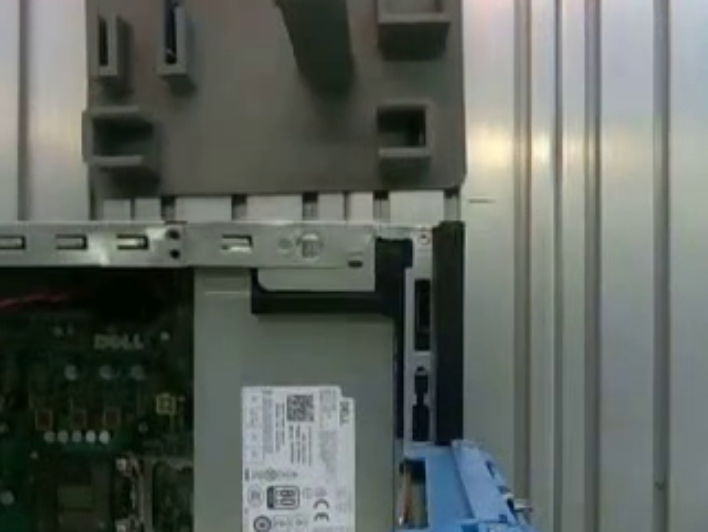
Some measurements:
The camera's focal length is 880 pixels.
- distance from the surface at <658, 299> to the surface at <351, 45>? (Unit: m)
- 0.219 m
- Quick one: depth of the surface at <658, 299>? (Unit: m)
- 0.487 m
- Distance of the surface at <256, 325> relative to the surface at <290, 120>? (Unit: m)
- 0.191 m
- So which is further, the surface at <256, 325> or the surface at <290, 120>?
- the surface at <290, 120>
- What is the direct line distance between the surface at <492, 402> and the surface at <67, 96>? (Unit: m)
- 0.294 m
- Estimate how far from the lens the surface at <67, 96> is. (Unit: m)
- 0.509 m
- Could you estimate how far the surface at <486, 100> is from the camera? (Unit: m)
- 0.499 m
- how far away is the surface at <351, 45> from the camera in this shot
(Unit: m)
- 0.449 m
